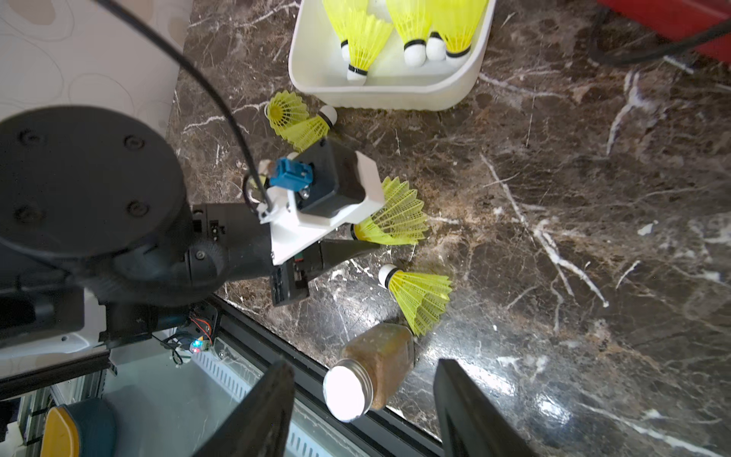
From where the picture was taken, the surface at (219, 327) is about 18 in away.
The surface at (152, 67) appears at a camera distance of 24 in.
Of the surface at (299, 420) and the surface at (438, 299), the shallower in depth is the surface at (438, 299).
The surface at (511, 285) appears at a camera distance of 10 in.
